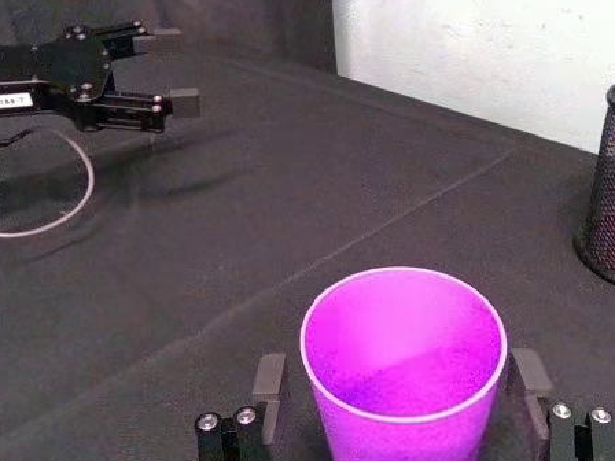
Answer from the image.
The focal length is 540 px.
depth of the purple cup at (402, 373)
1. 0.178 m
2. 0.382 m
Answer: 1. 0.178 m
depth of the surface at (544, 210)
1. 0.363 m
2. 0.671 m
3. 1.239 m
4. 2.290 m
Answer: 1. 0.363 m
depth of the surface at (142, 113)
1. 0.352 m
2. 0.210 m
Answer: 1. 0.352 m
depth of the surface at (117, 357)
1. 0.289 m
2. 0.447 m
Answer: 1. 0.289 m
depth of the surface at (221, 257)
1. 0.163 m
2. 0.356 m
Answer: 2. 0.356 m
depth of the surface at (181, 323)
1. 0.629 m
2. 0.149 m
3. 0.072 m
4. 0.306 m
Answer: 4. 0.306 m
